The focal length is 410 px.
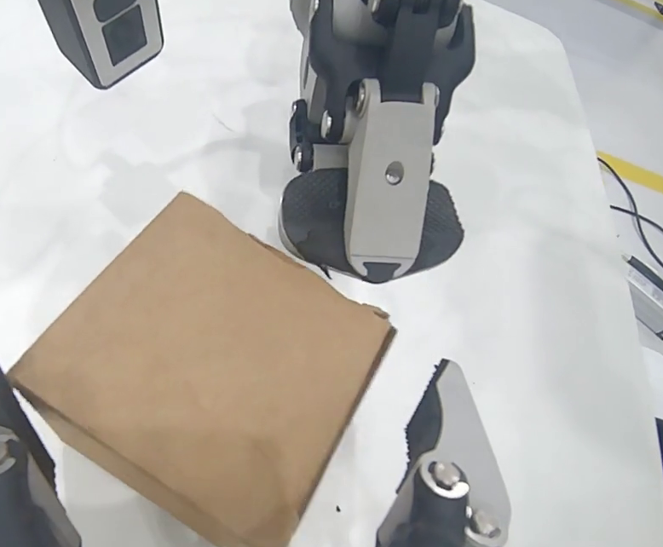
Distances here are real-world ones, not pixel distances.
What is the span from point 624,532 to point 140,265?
267 millimetres

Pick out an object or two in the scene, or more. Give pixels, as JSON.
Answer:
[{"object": "carton", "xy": [218, 348]}]

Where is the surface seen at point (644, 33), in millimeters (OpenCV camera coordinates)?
(1582, -1213, 2537)

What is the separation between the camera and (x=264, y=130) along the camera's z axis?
0.292m

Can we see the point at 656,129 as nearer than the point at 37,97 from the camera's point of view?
No

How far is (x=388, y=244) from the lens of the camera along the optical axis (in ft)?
0.410

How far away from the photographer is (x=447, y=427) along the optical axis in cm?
9.9

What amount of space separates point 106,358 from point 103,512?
0.090 meters

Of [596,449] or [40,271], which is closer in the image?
[40,271]

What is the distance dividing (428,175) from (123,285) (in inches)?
3.47

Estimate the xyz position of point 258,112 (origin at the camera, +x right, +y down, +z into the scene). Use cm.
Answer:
(-5.1, -11.3, 30.2)

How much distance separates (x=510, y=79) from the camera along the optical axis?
0.443m

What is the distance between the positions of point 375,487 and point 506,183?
254 millimetres

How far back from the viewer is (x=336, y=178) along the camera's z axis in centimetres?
15.4

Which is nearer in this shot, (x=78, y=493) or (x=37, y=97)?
(x=78, y=493)

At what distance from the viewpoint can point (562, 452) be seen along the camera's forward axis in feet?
0.760

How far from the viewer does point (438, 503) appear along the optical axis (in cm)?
7.7

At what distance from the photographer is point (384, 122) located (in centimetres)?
11.9
